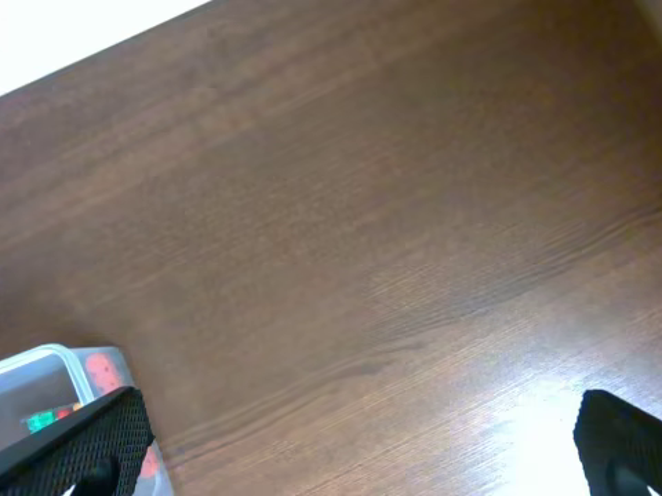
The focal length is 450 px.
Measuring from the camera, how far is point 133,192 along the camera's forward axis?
1.524 feet

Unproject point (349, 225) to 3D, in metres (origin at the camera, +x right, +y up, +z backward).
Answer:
(0.020, 0.023, -0.450)

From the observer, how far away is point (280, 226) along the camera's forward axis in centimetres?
45.3

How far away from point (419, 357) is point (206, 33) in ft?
1.32

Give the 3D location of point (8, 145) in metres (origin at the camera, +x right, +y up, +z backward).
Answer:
(-0.330, 0.106, -0.476)

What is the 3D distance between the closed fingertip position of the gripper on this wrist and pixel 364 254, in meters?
0.35

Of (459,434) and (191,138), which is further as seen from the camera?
(191,138)

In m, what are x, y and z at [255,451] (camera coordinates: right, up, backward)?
(-0.071, -0.194, -0.430)

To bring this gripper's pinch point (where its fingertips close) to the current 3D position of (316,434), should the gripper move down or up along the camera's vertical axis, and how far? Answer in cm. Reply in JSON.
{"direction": "down", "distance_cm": 14.4}

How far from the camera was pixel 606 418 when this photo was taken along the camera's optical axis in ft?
0.27

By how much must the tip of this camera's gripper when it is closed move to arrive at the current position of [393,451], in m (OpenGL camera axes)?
(0.055, -0.160, -0.329)

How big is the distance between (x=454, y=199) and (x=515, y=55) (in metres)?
0.17

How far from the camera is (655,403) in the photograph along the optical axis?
416mm

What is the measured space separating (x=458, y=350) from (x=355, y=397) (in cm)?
11.0

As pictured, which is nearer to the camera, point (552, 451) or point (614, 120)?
point (552, 451)

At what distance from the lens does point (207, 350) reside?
44.3cm

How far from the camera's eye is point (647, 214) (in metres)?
0.44

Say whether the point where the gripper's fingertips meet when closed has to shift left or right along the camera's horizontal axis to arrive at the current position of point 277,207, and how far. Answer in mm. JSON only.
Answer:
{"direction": "left", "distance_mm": 58}

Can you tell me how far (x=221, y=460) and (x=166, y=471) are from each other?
0.05 meters

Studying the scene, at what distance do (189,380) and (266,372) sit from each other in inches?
2.95

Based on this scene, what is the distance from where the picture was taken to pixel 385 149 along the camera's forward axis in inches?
18.01

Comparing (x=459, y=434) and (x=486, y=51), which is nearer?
(x=459, y=434)

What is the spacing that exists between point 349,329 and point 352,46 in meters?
0.30

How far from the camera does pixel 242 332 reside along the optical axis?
0.44 meters

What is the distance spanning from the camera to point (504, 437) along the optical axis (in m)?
0.42
